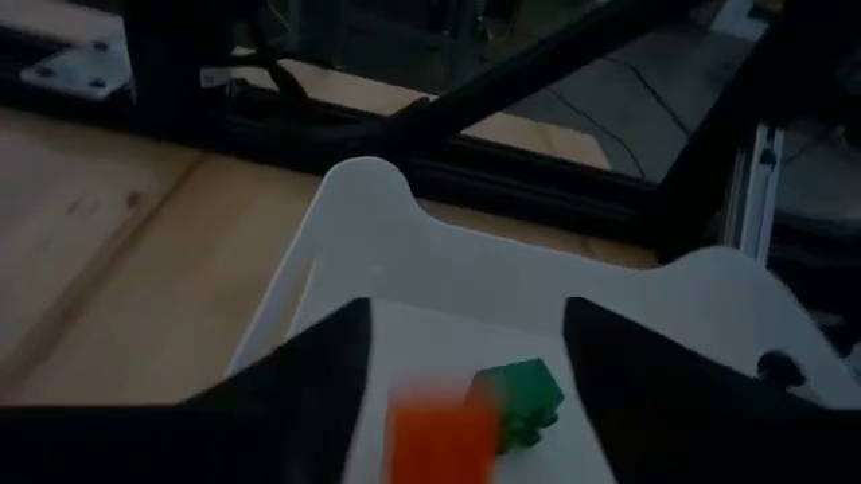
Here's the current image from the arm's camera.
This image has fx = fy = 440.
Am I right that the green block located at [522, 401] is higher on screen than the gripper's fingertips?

no

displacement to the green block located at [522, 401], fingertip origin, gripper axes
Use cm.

right 2.4 / down 5.7 / forward 4.0

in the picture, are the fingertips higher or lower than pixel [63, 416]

higher

